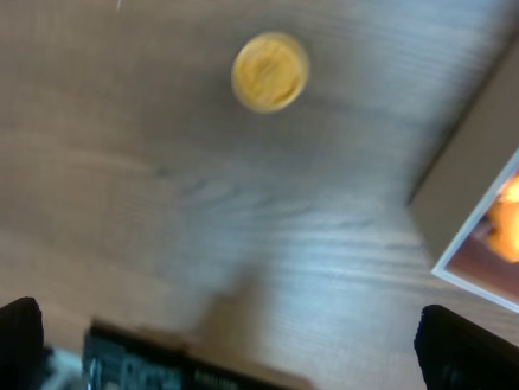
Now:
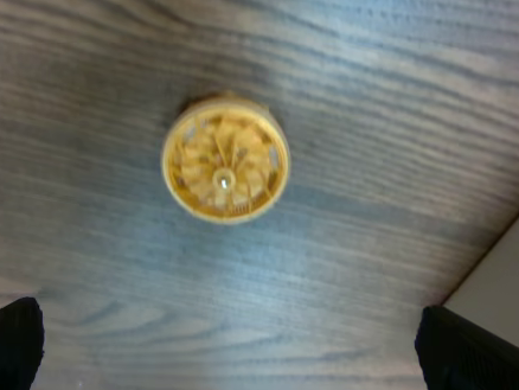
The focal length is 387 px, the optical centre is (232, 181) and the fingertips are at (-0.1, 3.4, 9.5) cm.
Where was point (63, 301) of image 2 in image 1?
[171, 179]
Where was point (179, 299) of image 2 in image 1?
[243, 177]
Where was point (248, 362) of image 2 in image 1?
[289, 229]
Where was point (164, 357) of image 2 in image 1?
[236, 223]
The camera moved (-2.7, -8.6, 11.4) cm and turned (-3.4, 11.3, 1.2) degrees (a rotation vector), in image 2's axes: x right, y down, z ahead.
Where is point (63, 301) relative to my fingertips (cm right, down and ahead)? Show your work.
Same point in image 1: (171, 179)
Lens distortion: small
Without the rotation = (171, 179) rotated by (3.4, -11.3, -1.2) degrees = (89, 157)
Parallax in y = 157 - 301 = -144 px
Pixels from centre = 157 - 181 = -24 px
Depth = (focal length × move down - pixels from centre × move ahead) / parallax = (387 × (-8.6) - (-24) × 11.4) / (-144) = (-3328.2 - (-273.6)) / (-144) = -3054.6 / (-144) = 21.2 cm
Right of the camera ≈ -9.4 cm
Down from the camera ≈ 6.7 cm
Offset = (right, down, depth) - fingertips = (-9.4, 6.7, 21.2) - (-0.1, 3.4, 9.5) = (-9.3, 3.3, 11.7) cm
Is that point where the fingertips would close? no
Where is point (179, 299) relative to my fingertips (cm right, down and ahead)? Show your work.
Same point in image 1: (243, 177)
Lens distortion: small
Without the rotation = (243, 177) rotated by (3.4, -11.3, -1.2) degrees = (166, 154)
Parallax in y = 154 - 299 = -145 px
Pixels from centre = 154 - 181 = -27 px
Depth = (focal length × move down - pixels from centre × move ahead) / parallax = (387 × (-8.6) - (-27) × 11.4) / (-145) = (-3328.2 - (-307.8)) / (-145) = -3020.4 / (-145) = 20.8 cm
Right of the camera = (x - centre x) × depth / focal length = (179 - 232) × 20.8 / 387 = -2.8 cm
Down from the camera = (y - centre y) × depth / focal length = (299 - 181) × 20.8 / 387 = 6.3 cm
Offset = (right, down, depth) - fingertips = (-2.8, 6.3, 20.8) - (-0.1, 3.4, 9.5) = (-2.7, 2.9, 11.3) cm
Is that point where the fingertips would close? no
